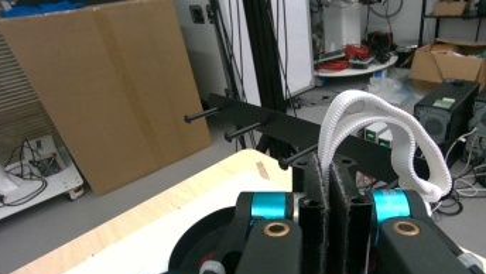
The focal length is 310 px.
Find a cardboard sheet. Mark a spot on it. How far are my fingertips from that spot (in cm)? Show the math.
Where the fingertips would meet: at (313, 186), depth ≈ 11.2 cm
Cardboard sheet: at (109, 85), depth ≈ 150.3 cm
Ahead = object depth − fingertip depth = 150.3 − 11.2 = 139.1 cm
Right of the fingertips ≈ -89.5 cm
Down from the fingertips ≈ -41.8 cm
Total distance = √(ahead² + right² + down²) = √(139.1² + (-89.5)² + (-41.8)²) = 170.6 cm
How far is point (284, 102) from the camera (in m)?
1.322
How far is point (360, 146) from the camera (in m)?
0.194
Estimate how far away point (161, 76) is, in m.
1.649
